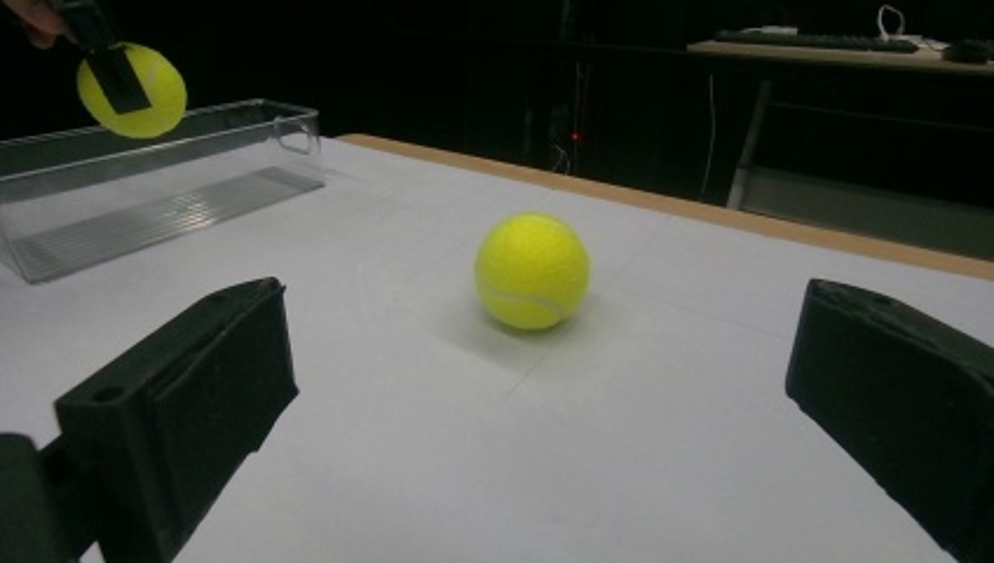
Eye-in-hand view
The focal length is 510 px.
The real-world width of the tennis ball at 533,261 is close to 0.062 m.
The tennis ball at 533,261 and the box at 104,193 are 0.311 m apart.
